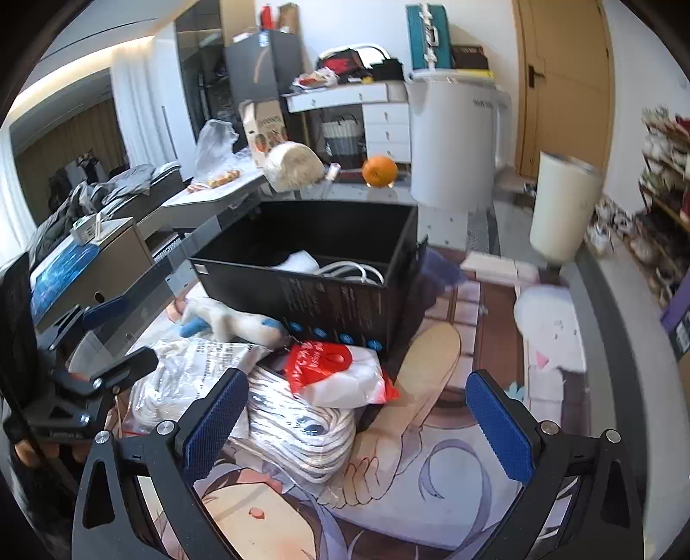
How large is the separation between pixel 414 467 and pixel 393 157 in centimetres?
203.8

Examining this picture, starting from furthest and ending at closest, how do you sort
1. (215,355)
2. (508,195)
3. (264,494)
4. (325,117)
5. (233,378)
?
1. (325,117)
2. (508,195)
3. (215,355)
4. (264,494)
5. (233,378)

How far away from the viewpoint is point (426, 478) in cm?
12.8

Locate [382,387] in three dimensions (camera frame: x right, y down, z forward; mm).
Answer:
(14, 49, 140)

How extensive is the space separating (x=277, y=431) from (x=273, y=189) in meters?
0.519

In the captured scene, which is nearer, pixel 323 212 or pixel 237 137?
pixel 323 212

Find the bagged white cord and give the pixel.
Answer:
(298, 435)

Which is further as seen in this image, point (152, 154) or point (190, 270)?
point (152, 154)

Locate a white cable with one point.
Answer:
(354, 271)

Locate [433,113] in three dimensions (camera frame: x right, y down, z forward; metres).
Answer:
(0.106, -0.260, 0.294)

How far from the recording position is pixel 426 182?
14.95 inches

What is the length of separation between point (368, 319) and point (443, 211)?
0.289 meters

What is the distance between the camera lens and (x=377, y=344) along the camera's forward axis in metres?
0.183

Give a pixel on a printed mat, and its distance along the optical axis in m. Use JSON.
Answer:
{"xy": [431, 452], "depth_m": 0.141}

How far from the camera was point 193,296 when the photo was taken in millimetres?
276

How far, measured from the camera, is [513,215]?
0.367m

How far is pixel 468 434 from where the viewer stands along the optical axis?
14.5 centimetres

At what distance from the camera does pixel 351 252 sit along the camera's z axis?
0.280 m

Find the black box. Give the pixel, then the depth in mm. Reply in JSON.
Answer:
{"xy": [327, 297], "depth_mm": 166}

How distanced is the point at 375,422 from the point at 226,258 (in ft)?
0.667

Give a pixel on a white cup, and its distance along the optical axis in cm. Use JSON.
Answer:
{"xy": [560, 206], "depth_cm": 21.5}

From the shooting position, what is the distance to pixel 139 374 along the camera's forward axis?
0.401ft
